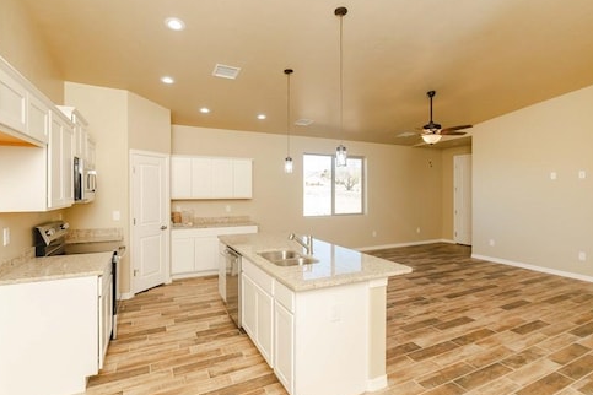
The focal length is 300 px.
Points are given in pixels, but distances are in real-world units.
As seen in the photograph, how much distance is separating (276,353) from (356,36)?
3.11 metres

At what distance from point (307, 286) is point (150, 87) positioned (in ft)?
12.3

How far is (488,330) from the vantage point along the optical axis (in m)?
3.19

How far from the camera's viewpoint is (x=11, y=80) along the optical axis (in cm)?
174

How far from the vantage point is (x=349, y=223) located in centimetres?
742

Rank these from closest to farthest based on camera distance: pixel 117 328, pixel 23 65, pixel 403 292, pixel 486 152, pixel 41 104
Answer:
pixel 41 104
pixel 23 65
pixel 117 328
pixel 403 292
pixel 486 152

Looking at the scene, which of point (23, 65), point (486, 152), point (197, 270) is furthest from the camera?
point (486, 152)

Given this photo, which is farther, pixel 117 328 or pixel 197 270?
pixel 197 270

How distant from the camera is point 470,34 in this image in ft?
10.5

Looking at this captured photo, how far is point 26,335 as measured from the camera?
2.20 m

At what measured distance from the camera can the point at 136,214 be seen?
450 cm

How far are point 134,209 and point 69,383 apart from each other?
2573 mm

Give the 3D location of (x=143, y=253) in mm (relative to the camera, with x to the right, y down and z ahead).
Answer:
(-2288, 838, 4587)

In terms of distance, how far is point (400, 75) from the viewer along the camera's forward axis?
4043 millimetres

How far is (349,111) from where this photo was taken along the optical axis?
531 cm

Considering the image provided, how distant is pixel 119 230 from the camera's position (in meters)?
4.32

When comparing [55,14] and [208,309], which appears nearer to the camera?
[55,14]

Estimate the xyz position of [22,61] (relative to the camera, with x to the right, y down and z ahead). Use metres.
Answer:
(-2.39, -1.19, 2.70)

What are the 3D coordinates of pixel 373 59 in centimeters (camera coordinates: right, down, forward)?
(95, -168, 360)

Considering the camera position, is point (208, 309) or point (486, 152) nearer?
point (208, 309)

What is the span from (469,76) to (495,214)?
11.0ft

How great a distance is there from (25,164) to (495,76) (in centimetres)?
548

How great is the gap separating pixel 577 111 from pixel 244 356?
631 cm
